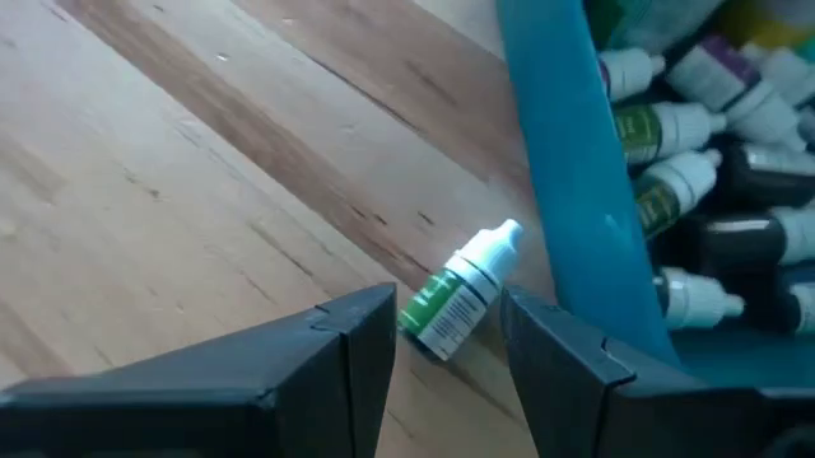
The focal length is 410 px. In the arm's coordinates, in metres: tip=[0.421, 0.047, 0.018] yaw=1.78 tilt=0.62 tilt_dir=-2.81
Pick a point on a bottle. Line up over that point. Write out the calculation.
Bottle: pixel (442, 313)
Going straight down, the gripper lands at: (455, 302)
Gap right in the image ≈ -0.004 m
Gap up in the image ≈ -0.003 m
Image right, in the arm's axes = (cos(yaw), sin(yaw)) = (cos(1.78), sin(1.78)) = (-0.208, 0.978)
Image up, in the arm's axes = (-sin(yaw), cos(yaw)) = (-0.978, -0.208)
Move = gap right × image right + gap up × image up = -0.004 × (-0.208, 0.978) + (-0.003) × (-0.978, -0.208) = (0.004, -0.003) m
New position = tip + move = (0.421, 0.047) + (0.004, -0.003) = (0.425, 0.044) m
Distance to move = √(0.004² + (-0.003)²) = 0.005 m
Lined up before moving (within 0.02 m)? 0.005 < 0.02, so yes
